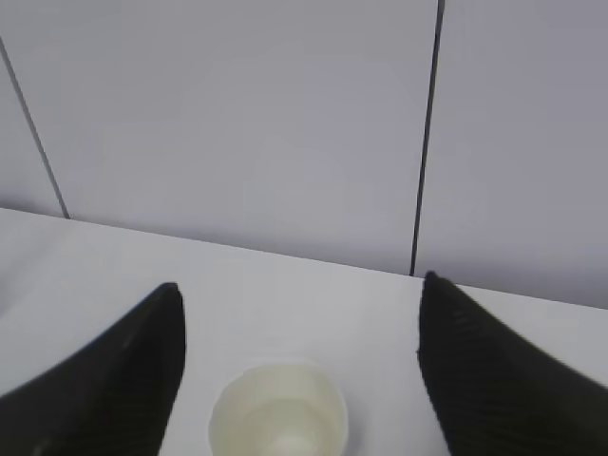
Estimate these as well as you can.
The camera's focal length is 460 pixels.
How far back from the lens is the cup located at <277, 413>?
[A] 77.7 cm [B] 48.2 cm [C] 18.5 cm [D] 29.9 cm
[D]
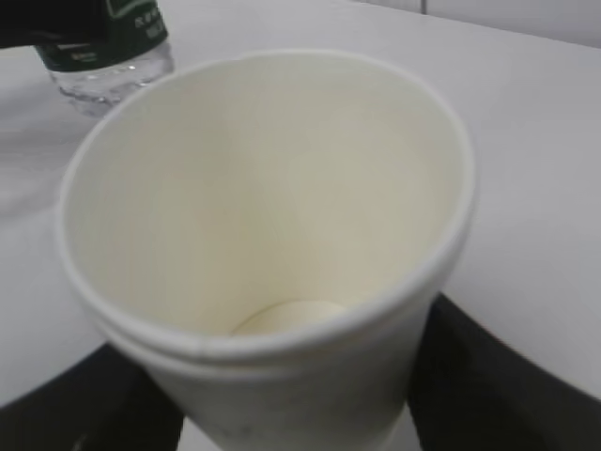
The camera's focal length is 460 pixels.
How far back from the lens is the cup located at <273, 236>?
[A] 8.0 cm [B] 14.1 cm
[B]
